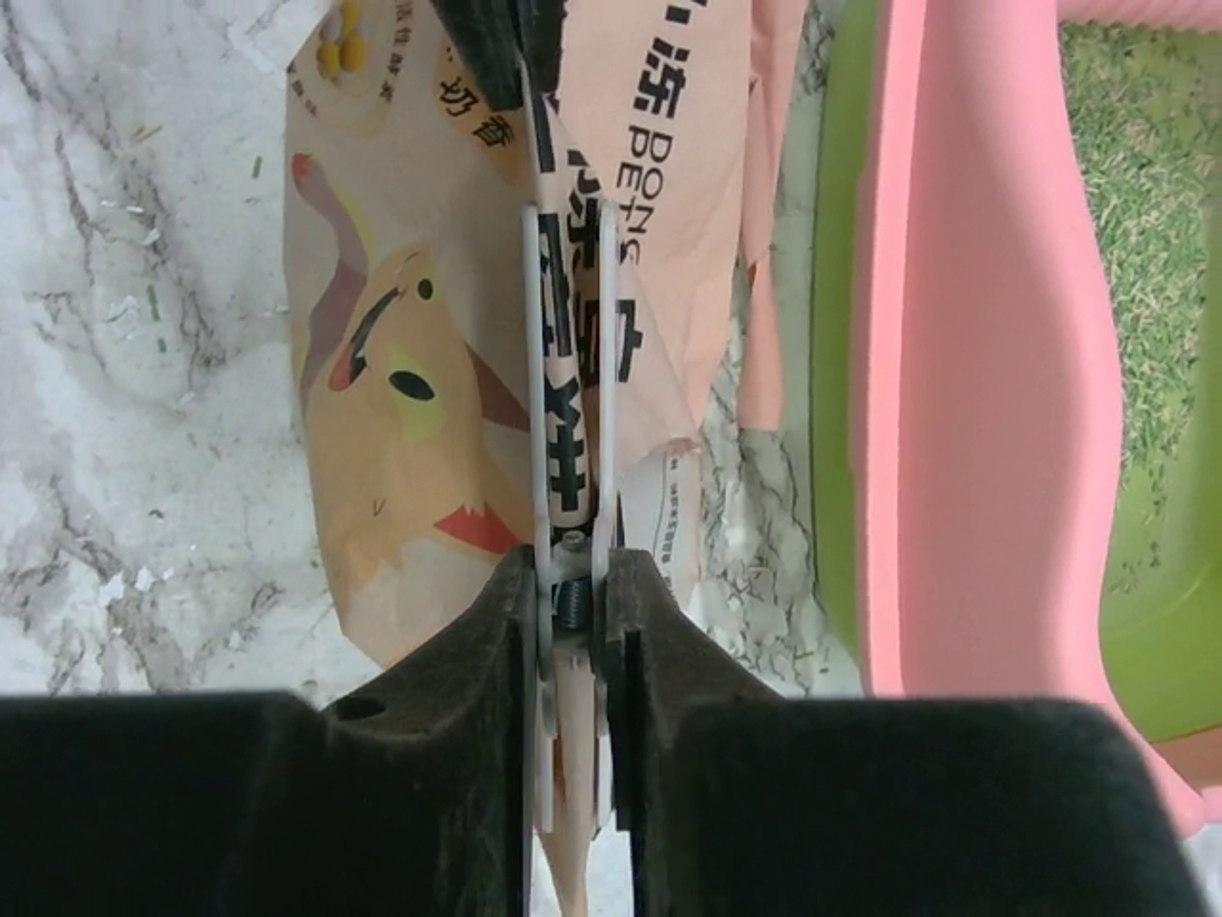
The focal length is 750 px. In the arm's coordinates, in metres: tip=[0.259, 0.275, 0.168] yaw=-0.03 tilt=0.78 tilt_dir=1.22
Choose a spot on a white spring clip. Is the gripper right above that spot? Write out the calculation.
White spring clip: pixel (539, 440)
Where the gripper would land: (580, 554)
Gap right in the image ~ -0.010 m
Gap up in the image ~ 0.024 m
Image right, in the arm's axes = (cos(yaw), sin(yaw)) = (cos(-0.03), sin(-0.03)) = (1.000, -0.030)
Image up, in the arm's axes = (-sin(yaw), cos(yaw)) = (0.030, 1.000)
Move = gap right * image right + gap up * image up = -0.010 * (1.000, -0.030) + 0.024 * (0.030, 1.000) = (-0.009, 0.024) m
Target = tip + move = (0.259, 0.275) + (-0.009, 0.024) = (0.250, 0.299) m
Length of the move = sqrt((-0.009)**2 + 0.024**2) = 0.026 m
Lined up (within 0.02 m)? 0.026 >= 0.02, so no
